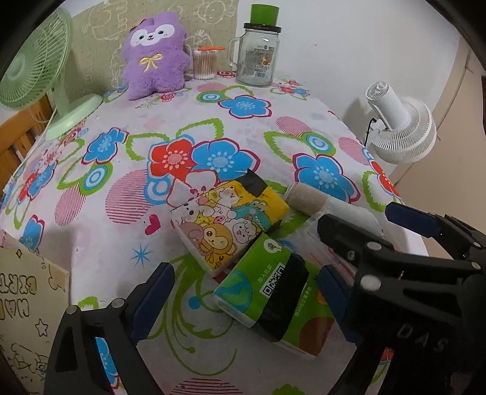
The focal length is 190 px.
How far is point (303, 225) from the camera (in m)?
0.151
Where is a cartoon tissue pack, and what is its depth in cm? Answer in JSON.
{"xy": [227, 221], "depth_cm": 11.9}
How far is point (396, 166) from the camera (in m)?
0.864
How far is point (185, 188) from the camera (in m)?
0.161
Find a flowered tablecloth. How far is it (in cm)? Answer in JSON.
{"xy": [100, 225], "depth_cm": 13.2}
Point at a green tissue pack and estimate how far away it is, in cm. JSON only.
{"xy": [267, 291], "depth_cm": 9.7}
